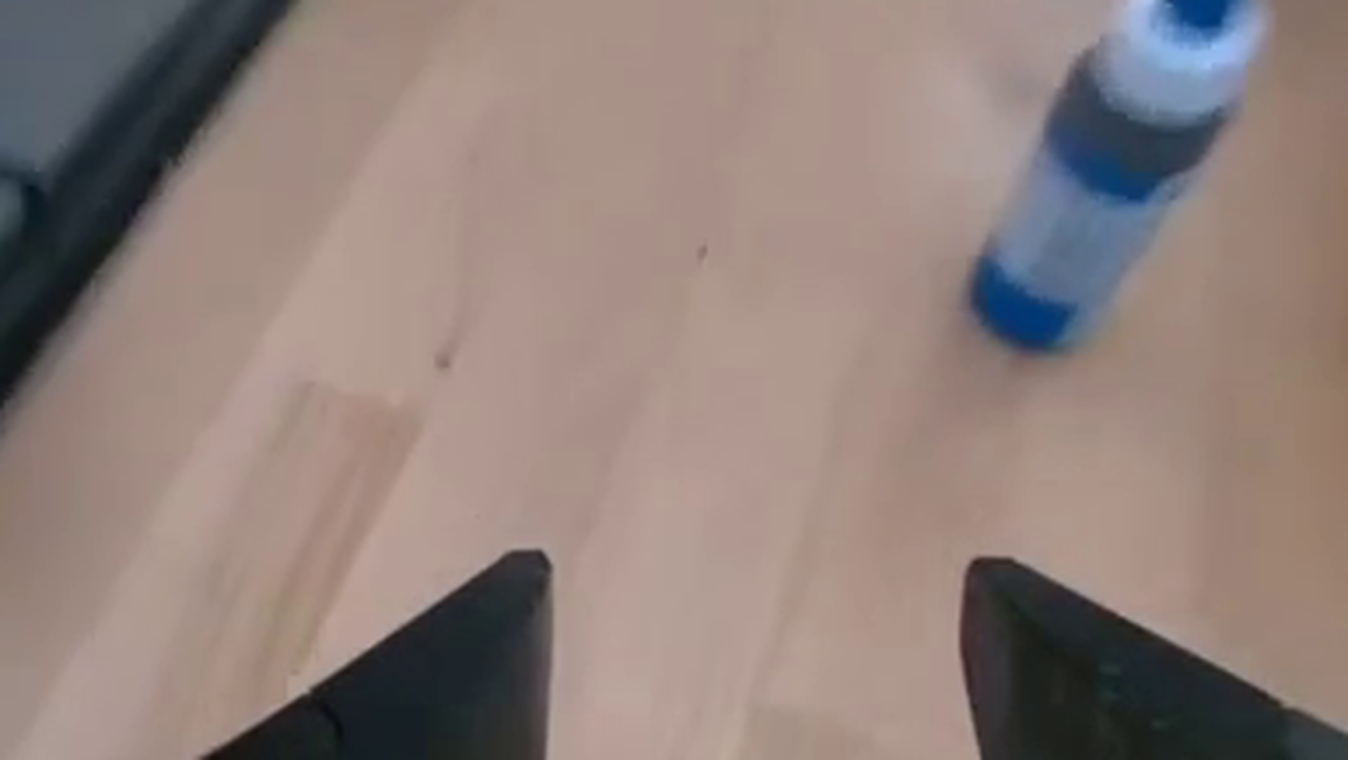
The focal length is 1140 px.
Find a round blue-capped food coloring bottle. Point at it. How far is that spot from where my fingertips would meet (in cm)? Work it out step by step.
Where the fingertips would meet: pixel (759, 631), depth ~ 10.9 cm
Round blue-capped food coloring bottle: pixel (1153, 89), depth ~ 23.1 cm
Ahead = object depth - fingertip depth = 23.1 - 10.9 = 12.2 cm
Right of the fingertips ~ 9.2 cm
Down from the fingertips ~ -8.9 cm
Distance = sqrt(ahead**2 + right**2 + down**2) = sqrt(12.2**2 + 9.2**2 + (-8.9)**2) = 17.7 cm
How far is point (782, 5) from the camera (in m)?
0.359
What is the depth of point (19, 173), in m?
0.287
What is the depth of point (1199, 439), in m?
0.288
